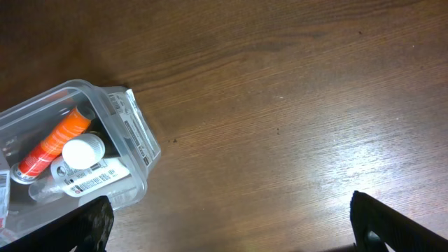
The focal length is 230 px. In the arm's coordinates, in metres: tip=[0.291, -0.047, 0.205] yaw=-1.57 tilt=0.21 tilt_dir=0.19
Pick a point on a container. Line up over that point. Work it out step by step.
Container: at (22, 129)
Spot straight below the gripper: (229, 116)
Error right in the image ≈ -0.297 m
Error up in the image ≈ -0.025 m
Image right, in the arm's axes = (cos(yaw), sin(yaw)) = (cos(-1.57), sin(-1.57)) = (0.001, -1.000)
Image up, in the arm's axes = (-sin(yaw), cos(yaw)) = (1.000, 0.001)
Move = error right * image right + error up * image up = -0.297 * (0.001, -1.000) + (-0.025) * (1.000, 0.001) = (-0.025, 0.297) m
Target = tip + move = (0.291, -0.047) + (-0.025, 0.297) = (0.266, 0.250) m
Length of the move = sqrt((-0.025)^2 + 0.297^2) = 0.298 m
Lined up before moving (within 0.02 m)? 0.298 >= 0.02, so no
